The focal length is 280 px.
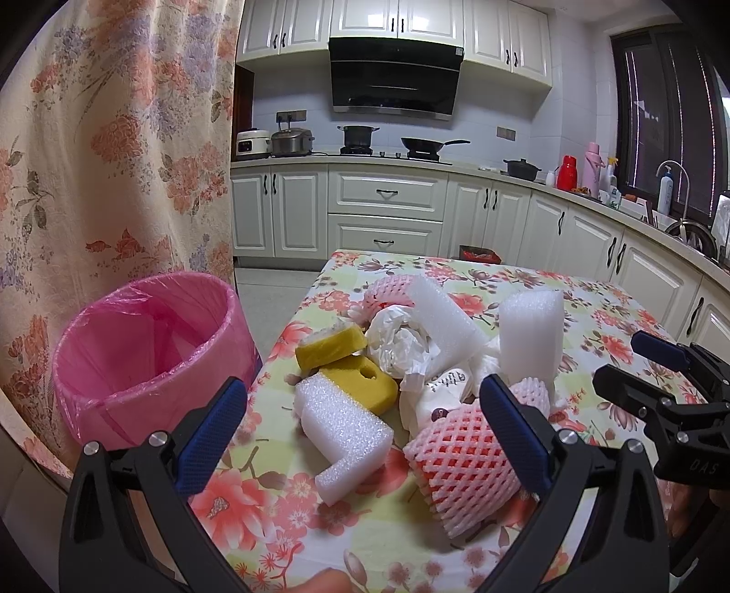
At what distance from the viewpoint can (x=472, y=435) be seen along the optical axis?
5.99 inches

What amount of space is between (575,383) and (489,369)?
0.15 meters

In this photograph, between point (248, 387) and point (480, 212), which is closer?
point (248, 387)

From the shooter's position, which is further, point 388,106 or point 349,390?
point 388,106

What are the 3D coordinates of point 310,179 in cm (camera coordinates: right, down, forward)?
(-32.9, -75.3, 162.6)

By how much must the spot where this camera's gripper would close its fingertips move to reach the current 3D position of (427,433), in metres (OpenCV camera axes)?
(0.043, 0.055, 0.041)

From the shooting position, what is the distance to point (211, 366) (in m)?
0.20

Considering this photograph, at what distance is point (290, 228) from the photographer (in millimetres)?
1792

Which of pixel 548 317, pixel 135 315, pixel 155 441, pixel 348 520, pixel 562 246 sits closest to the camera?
pixel 155 441

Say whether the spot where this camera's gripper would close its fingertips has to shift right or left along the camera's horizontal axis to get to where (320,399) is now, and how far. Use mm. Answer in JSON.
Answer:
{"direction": "left", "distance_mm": 31}

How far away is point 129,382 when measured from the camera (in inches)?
11.42

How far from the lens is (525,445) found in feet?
0.23

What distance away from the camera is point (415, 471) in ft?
0.53

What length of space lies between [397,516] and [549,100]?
7.988 ft

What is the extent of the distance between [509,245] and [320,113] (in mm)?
1733

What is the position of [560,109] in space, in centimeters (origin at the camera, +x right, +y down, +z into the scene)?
(135.6, -130.8, 122.4)

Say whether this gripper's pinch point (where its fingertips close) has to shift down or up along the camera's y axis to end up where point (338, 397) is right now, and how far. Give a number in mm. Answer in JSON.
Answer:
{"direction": "down", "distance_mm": 37}

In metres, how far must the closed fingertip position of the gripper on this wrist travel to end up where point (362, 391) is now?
0.11

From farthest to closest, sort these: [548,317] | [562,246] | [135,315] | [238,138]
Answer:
[238,138] > [562,246] > [135,315] > [548,317]

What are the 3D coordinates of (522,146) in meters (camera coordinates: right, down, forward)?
(1.316, -1.273, 1.801)

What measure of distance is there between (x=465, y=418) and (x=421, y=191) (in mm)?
1648

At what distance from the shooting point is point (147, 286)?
29.8 centimetres

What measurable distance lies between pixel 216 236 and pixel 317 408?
1.721 feet

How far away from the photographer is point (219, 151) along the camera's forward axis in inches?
19.77

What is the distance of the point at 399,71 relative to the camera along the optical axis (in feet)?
4.80

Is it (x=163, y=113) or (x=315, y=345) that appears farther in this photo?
(x=163, y=113)

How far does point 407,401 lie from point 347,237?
165.3cm
